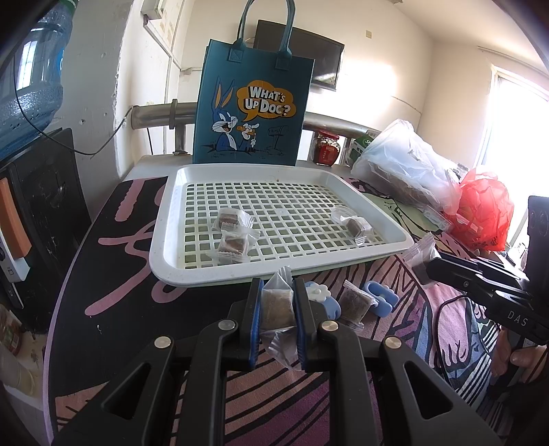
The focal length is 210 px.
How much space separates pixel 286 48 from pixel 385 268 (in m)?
0.491

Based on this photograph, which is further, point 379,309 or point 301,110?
point 301,110

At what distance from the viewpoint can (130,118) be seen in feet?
1.243

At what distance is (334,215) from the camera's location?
30.6 cm

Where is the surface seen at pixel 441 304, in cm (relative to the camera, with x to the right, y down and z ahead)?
(21.9, 9.8, 20.2)

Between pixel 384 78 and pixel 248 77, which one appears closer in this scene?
pixel 248 77

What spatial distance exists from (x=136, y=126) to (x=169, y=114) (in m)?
0.099

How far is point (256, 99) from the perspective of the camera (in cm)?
41.8

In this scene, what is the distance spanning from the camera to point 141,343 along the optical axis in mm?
122

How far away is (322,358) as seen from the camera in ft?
0.215

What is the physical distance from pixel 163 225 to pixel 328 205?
0.257 m

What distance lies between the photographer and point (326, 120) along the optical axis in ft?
1.949

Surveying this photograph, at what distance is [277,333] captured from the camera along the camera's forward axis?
9.9 centimetres

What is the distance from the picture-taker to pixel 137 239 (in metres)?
0.211

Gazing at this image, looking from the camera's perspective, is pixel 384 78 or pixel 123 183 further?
pixel 384 78

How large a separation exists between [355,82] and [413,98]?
0.964 metres

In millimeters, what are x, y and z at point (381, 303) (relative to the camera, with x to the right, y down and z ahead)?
(101, 70, 176)

